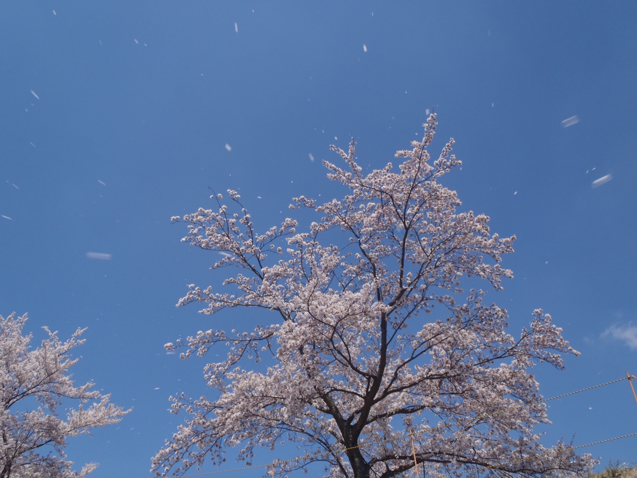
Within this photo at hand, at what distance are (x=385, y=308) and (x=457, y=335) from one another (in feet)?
6.29

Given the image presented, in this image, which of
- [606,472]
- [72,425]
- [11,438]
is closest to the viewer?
[606,472]

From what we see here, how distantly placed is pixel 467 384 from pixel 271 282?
6214 mm

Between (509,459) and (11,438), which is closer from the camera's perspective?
(509,459)

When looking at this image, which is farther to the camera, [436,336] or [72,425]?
[72,425]

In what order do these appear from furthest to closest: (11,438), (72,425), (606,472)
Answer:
(72,425) → (11,438) → (606,472)

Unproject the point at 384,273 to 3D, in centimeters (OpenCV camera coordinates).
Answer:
(198, 102, 1102)

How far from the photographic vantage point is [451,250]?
10000 mm

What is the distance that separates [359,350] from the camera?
35.0ft

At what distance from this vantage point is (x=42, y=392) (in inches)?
564

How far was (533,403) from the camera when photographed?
866 cm

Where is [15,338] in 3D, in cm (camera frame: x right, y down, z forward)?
(-1306, 430, 1585)

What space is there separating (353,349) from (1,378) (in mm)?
12970

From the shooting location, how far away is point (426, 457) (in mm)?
9641

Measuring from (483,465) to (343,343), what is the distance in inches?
177

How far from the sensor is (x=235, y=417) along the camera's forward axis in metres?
9.27

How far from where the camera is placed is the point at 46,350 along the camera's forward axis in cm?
1530

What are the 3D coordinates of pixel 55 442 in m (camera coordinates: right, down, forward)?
(-9.79, 7.60, 13.71)

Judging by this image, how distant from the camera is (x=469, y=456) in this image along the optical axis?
9.27 m

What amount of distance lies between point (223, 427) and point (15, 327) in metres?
12.5

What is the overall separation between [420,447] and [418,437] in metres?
1.12

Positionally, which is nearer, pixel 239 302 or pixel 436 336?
pixel 436 336

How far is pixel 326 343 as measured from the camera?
8891 mm
